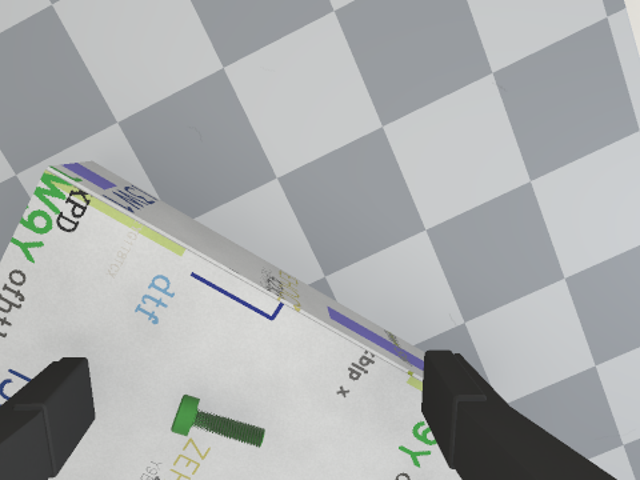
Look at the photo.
Distance (the bolt at pixel (214, 423), the book at pixel (179, 339)) = 1.1 inches.
pixel (99, 46) to pixel (362, 387) straight line = 5.6 inches.
the book at pixel (179, 339) depth estimate = 5.3 inches.
the bolt at pixel (214, 423) distance from viewpoint = 5.3 inches.
distance from camera to pixel (624, 140) = 6.5 inches.
pixel (475, 43) depth = 6.0 inches.
farther target (pixel (80, 231), pixel (266, 450)) = Pixel (266, 450).
